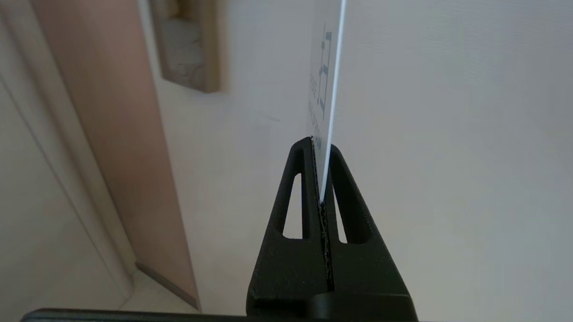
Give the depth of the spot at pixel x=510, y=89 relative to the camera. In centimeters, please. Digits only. 22.7
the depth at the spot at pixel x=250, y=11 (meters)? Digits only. 0.278
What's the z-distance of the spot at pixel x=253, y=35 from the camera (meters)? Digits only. 0.291
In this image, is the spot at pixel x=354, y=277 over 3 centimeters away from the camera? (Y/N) Y
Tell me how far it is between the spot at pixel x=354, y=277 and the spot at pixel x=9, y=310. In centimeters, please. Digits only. 82.7
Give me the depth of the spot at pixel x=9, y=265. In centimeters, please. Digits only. 56.6
